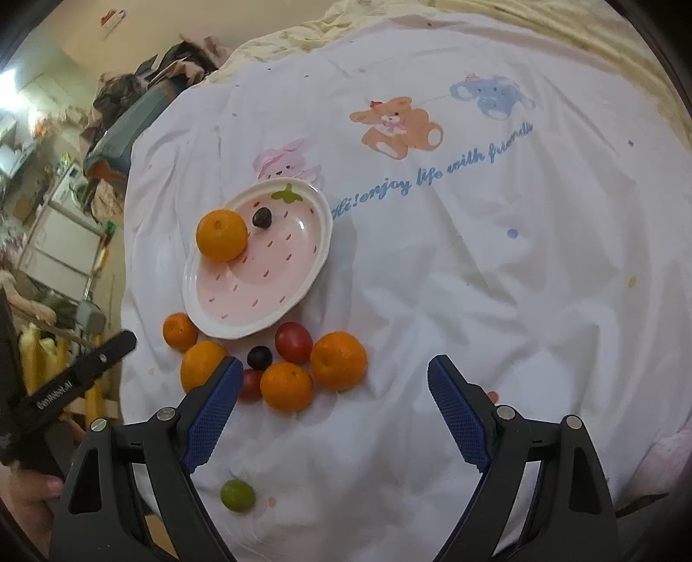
Compared with the small green lime-like fruit at (x=238, y=498), does the smaller orange at (x=337, y=358) have more room between it and the photo's top edge?
No.
If this photo were cropped to just its right half, would most of the small green lime-like fruit at (x=238, y=498) survive the crop?
No.
